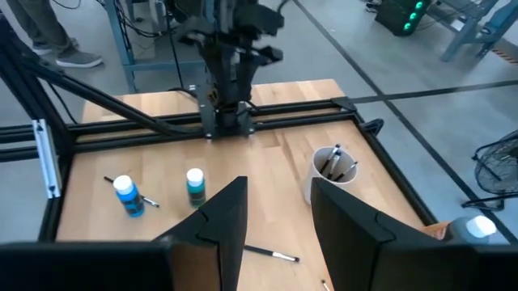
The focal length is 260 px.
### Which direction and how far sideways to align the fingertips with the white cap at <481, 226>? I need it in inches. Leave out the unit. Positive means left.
-12.8

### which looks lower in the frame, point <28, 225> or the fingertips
point <28, 225>

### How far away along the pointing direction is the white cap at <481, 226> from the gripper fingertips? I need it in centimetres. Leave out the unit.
22.7

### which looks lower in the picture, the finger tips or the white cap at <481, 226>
the white cap at <481, 226>

